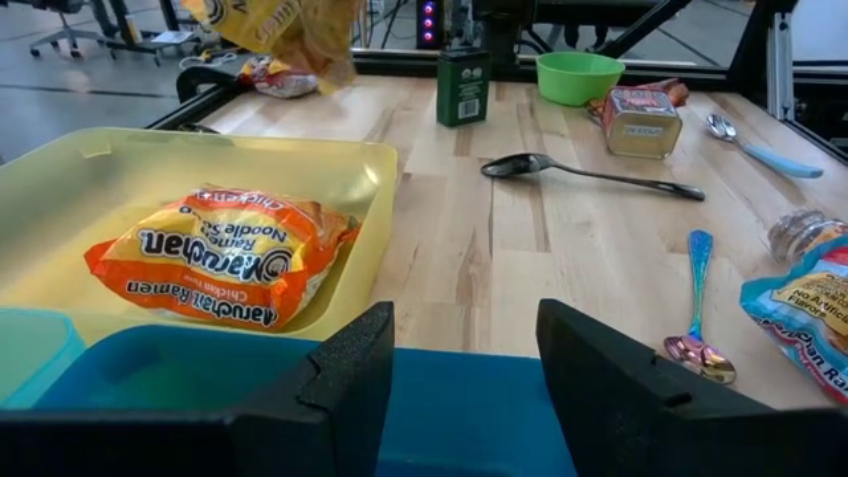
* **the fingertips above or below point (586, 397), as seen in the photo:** above
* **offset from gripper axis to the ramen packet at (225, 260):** left: 4.9 inches / down: 1.4 inches
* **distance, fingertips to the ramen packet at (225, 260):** 7.1 inches
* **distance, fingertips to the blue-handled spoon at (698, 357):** 7.6 inches
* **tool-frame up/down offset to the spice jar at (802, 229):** down: 1.5 inches
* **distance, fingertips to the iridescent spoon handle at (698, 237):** 12.0 inches
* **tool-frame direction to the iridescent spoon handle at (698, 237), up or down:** down
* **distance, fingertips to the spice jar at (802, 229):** 12.4 inches
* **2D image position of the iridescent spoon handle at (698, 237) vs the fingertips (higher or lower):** higher
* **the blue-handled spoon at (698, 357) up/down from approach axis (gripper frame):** down: 3.3 inches
